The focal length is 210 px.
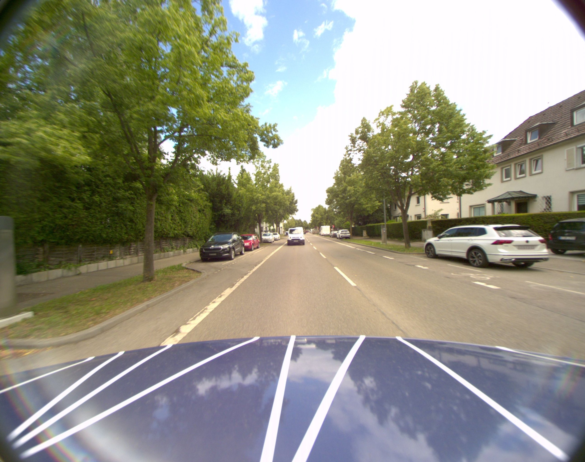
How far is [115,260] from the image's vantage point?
9363 mm

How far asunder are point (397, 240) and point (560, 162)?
488 inches

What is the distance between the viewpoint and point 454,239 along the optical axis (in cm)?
902

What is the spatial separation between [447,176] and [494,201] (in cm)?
1004

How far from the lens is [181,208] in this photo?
13488mm

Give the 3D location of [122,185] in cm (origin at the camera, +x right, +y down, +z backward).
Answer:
(-800, -224, -960)

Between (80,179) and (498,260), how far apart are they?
15.2 m

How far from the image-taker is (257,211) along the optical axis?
2218 cm

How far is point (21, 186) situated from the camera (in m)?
5.76

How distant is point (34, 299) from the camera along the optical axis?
5.34m

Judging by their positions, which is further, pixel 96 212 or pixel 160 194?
pixel 96 212

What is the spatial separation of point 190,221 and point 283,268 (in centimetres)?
885

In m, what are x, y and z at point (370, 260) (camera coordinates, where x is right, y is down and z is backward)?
(4.13, 1.47, -11.04)

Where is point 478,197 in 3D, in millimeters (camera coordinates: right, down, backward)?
(18260, -3504, -20269)

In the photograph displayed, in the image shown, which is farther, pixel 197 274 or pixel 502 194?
pixel 502 194

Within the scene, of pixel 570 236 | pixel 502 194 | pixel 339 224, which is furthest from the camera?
pixel 339 224

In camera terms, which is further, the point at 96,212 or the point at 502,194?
the point at 502,194

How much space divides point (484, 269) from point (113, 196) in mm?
15006

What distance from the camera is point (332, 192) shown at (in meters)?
29.0

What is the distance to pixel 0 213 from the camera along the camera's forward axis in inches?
213

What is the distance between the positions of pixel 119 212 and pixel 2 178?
3411 millimetres

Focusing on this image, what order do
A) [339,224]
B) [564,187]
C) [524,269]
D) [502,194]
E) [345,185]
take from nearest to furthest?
1. [524,269]
2. [564,187]
3. [502,194]
4. [345,185]
5. [339,224]

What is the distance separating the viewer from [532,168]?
610 inches
